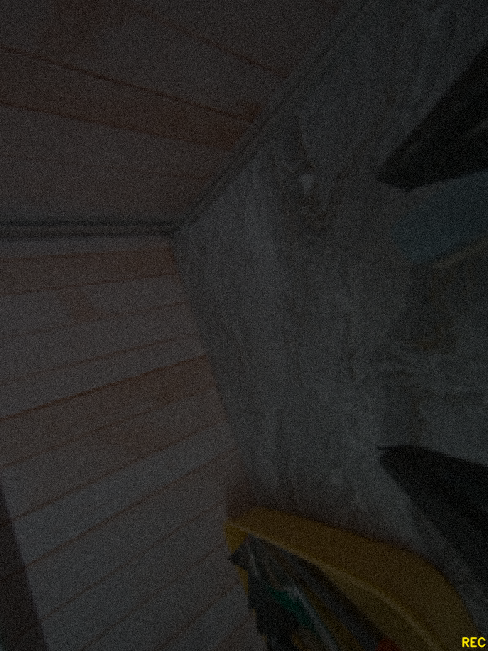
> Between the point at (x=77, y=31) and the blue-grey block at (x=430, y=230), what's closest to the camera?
The blue-grey block at (x=430, y=230).
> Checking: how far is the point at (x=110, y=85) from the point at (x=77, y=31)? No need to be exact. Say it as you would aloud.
Fifty-three millimetres.
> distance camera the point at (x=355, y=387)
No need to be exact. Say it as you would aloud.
Three hundred eighteen millimetres.
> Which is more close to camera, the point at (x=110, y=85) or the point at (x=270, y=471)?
The point at (x=110, y=85).
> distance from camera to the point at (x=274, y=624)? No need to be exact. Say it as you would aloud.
Four hundred sixty-one millimetres.
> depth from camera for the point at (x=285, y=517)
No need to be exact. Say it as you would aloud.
Four hundred forty-three millimetres.
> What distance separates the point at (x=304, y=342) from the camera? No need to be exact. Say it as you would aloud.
Three hundred fifty-eight millimetres.
